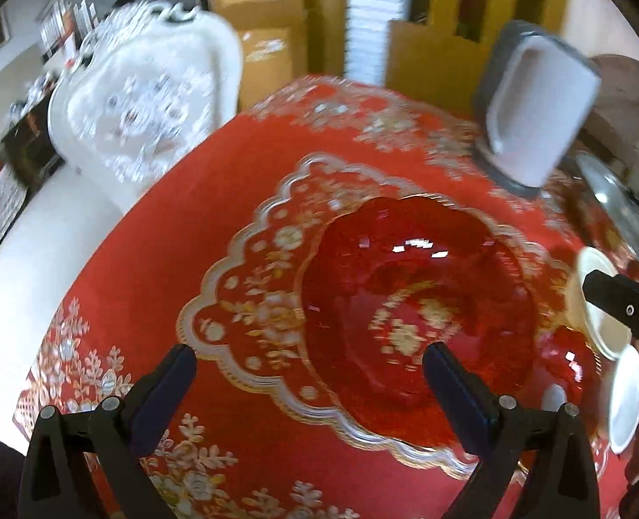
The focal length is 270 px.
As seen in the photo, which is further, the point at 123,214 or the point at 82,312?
the point at 123,214

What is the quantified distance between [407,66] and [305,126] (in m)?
0.623

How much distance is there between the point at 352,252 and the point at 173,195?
236mm

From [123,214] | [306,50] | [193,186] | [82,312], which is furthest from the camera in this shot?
[306,50]

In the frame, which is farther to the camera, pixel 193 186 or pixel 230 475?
pixel 193 186

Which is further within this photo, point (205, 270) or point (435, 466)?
point (205, 270)

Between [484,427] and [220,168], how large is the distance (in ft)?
1.190

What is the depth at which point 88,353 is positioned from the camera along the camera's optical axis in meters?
0.187

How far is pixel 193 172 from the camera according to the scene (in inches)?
12.58

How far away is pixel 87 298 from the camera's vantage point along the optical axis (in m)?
0.220

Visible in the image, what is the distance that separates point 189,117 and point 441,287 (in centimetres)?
66.1

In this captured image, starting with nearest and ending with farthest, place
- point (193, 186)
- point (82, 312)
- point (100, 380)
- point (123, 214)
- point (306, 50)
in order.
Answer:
point (100, 380), point (82, 312), point (193, 186), point (123, 214), point (306, 50)

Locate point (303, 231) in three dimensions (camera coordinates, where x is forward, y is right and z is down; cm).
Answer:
(26.7, -1.6, -2.8)

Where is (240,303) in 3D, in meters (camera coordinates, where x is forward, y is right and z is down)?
(0.226, -0.069, 0.038)

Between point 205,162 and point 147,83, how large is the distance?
0.369 meters

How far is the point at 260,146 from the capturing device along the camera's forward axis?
1.137 ft

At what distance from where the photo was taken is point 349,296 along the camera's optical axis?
228mm

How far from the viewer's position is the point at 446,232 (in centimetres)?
22.3

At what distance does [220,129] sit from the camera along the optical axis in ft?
1.244

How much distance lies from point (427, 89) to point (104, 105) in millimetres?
937

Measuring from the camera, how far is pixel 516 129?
25.4cm

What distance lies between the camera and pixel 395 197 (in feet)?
0.970

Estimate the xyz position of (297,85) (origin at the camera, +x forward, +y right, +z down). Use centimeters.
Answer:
(46.8, -4.1, -35.7)
